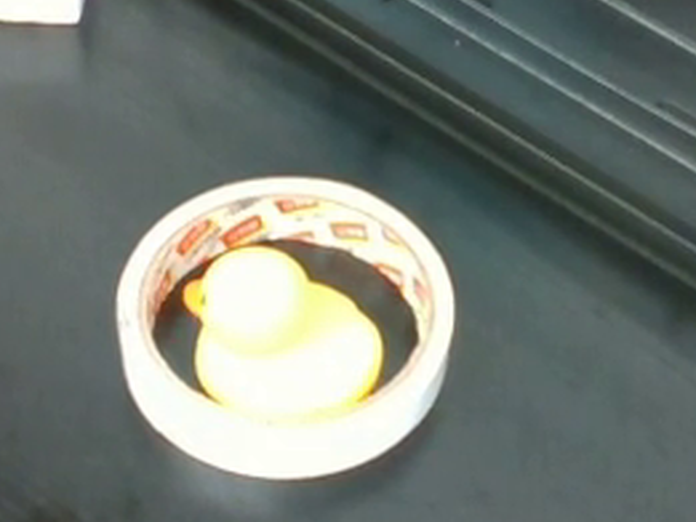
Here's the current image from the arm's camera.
Depth reading at the point at (465, 238)? Roughly is fine. Spell it out.

Twenty inches.

Which of these is closer to the viewer: the point at (604, 486) or the point at (78, 25)?

The point at (604, 486).

Is the point at (33, 315) or the point at (497, 6) the nearer one?

The point at (33, 315).

Kindly provide the distance between the point at (78, 25) and the point at (385, 209). Roughly is fine. Spell it out.

Five inches.

What is the depth value of the point at (385, 209)? Roughly is fine. Spell it out.

Nineteen inches.

Tell me the distance between the camera and the point at (457, 286). Roughly is fine. Spell it out.

Nineteen inches.

